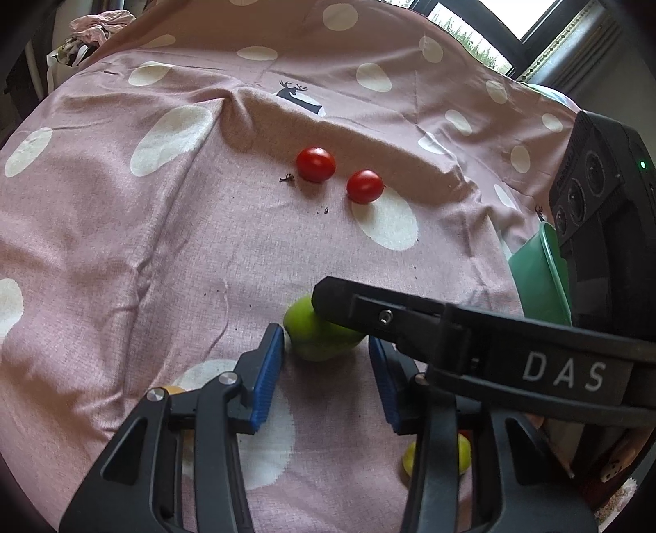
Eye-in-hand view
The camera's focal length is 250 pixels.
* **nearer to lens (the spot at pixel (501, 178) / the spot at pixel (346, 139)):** spot at pixel (346, 139)
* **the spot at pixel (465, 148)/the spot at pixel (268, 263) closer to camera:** spot at pixel (268, 263)
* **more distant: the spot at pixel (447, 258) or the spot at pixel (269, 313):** spot at pixel (447, 258)
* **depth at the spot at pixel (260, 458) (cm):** 9.1
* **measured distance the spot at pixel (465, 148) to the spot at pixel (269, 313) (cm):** 45.3
